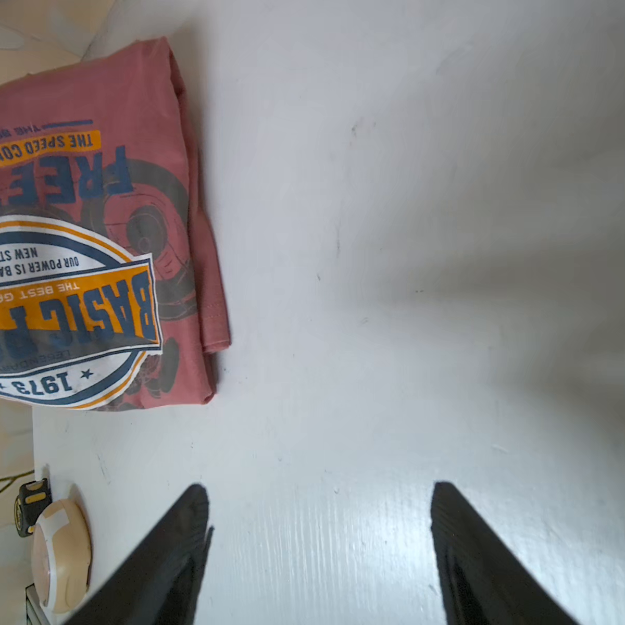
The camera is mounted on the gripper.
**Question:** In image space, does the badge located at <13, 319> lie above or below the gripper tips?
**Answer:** Above

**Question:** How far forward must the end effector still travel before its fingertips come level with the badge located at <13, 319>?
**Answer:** 14.5 cm

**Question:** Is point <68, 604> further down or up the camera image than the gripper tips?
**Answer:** Down

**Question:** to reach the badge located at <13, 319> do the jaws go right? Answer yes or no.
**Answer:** No

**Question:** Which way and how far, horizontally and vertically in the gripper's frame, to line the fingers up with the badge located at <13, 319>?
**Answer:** Left 20.1 cm and down 2.5 cm

